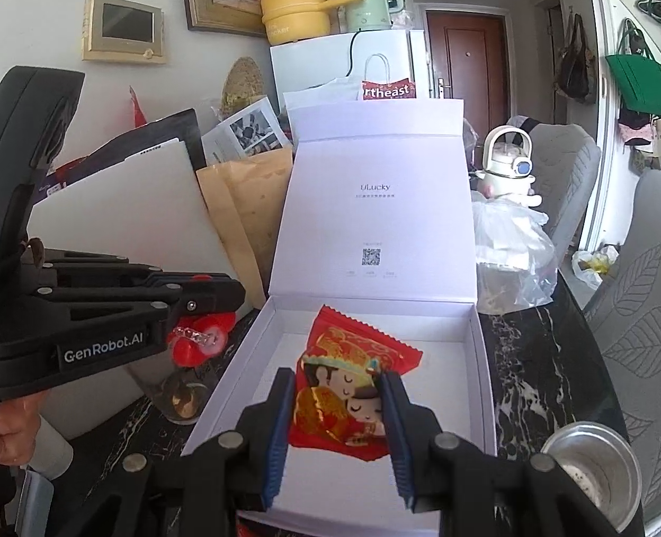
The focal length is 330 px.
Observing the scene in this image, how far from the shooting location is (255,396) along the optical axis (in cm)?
30.6

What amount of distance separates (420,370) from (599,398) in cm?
20.5

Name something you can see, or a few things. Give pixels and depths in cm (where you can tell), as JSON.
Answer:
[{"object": "red candy packet", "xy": [349, 387], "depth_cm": 11.4}, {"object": "lid", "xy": [375, 212], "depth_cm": 36.3}, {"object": "metal tin", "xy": [592, 472]}, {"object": "trinket", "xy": [201, 339], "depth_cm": 15.1}, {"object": "black marble table", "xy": [524, 350], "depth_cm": 31.0}]

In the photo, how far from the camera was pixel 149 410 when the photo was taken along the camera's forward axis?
0.984 ft

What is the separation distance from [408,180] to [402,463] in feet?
1.13

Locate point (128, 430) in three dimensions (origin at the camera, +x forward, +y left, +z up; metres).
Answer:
(0.276, 0.225, -0.173)

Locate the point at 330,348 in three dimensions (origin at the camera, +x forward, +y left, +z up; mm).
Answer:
(126, 0, -32)

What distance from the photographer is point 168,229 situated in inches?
13.46

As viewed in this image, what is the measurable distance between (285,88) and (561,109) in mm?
2577

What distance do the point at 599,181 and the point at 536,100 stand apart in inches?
67.78

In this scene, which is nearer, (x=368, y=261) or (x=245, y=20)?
(x=368, y=261)

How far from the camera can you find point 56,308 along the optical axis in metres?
0.08

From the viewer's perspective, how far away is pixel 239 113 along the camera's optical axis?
63.1cm

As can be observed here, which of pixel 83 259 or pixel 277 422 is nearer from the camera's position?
pixel 277 422

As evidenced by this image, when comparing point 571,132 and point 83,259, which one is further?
point 571,132

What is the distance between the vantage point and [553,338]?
0.32 meters

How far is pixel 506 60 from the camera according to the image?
2.84m

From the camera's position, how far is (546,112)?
236.9 centimetres
